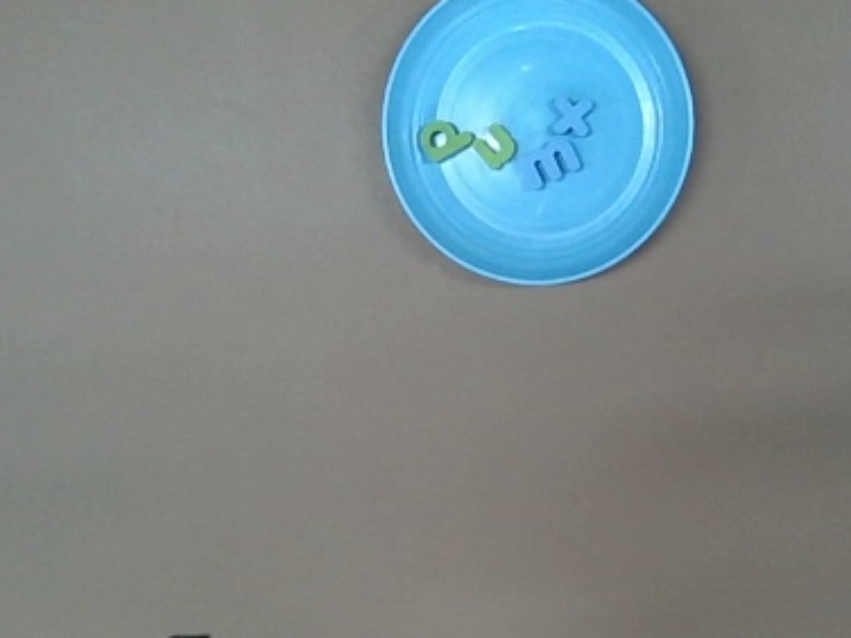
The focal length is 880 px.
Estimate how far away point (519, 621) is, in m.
0.646
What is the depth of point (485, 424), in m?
0.621
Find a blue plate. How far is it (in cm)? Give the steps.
Position in the image: (537, 98)
Edges: (383, 125), (693, 125)
Size in the image = 693 − 383 = 310 px
Actual size ≈ 19.9 cm
Depth = focal length × actual size ÷ size in the image = 880 × 19.9 ÷ 310 = 56.5 cm
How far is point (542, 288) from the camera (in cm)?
60.2
